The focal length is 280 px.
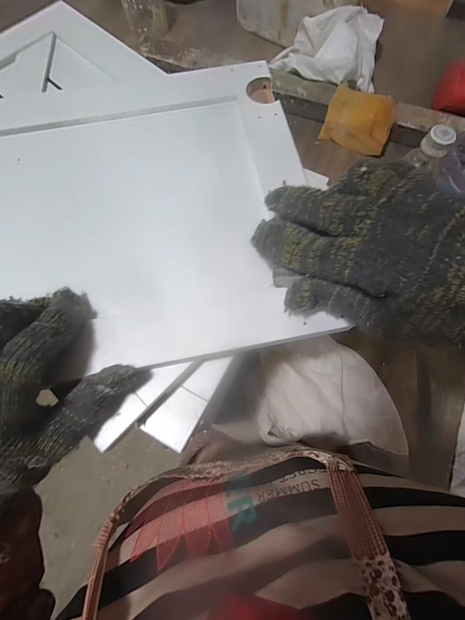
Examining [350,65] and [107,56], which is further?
[350,65]

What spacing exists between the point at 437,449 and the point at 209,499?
1.143ft

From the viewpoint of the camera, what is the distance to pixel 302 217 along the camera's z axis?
0.174 meters

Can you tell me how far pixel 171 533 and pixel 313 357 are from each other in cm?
25.7

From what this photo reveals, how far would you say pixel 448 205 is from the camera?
0.129 metres

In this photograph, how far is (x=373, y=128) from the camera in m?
0.478

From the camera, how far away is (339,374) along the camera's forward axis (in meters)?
0.361

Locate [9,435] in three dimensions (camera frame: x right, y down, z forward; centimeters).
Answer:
(-11.6, 6.6, 14.5)

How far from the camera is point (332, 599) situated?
0.138 meters

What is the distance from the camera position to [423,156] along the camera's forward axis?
351 millimetres

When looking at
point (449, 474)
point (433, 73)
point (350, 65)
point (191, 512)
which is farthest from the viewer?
point (433, 73)

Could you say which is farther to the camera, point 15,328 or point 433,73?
point 433,73

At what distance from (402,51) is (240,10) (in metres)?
0.365

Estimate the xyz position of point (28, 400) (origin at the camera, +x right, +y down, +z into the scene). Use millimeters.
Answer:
(-110, 49, 150)

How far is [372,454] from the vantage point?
367mm

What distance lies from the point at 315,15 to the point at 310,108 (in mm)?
178

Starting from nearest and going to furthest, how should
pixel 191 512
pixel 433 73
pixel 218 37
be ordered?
1. pixel 191 512
2. pixel 433 73
3. pixel 218 37

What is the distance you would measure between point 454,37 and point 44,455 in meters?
1.058

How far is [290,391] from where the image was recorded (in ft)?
1.169

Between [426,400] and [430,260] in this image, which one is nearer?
[430,260]

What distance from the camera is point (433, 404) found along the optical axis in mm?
391

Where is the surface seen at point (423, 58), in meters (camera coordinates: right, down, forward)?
(0.414, -0.538, 0.607)

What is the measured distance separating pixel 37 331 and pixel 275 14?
0.790m
